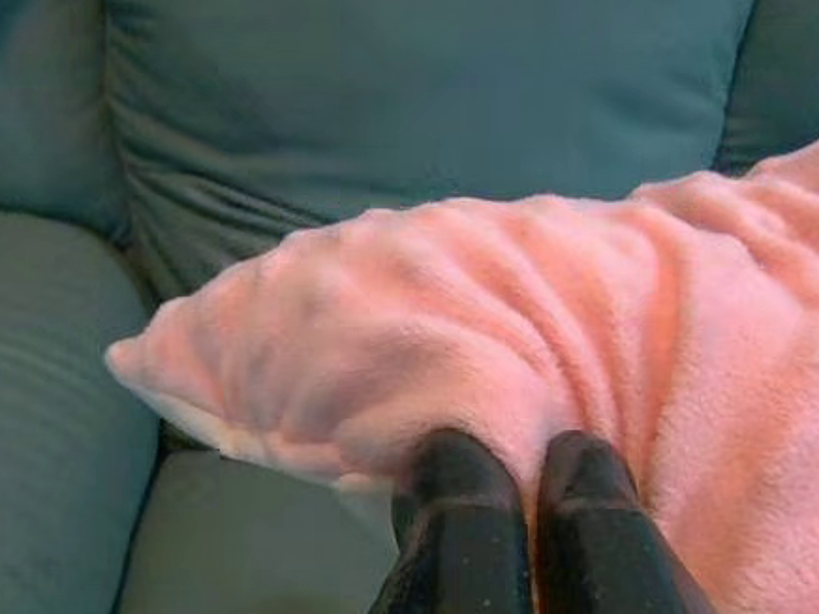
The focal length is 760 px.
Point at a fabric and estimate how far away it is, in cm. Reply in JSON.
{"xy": [286, 100], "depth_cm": 53.9}
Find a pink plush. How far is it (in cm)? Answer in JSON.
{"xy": [812, 344], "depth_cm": 11.7}
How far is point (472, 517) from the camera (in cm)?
7.5
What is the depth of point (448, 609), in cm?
6.3
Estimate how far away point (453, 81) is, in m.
0.550
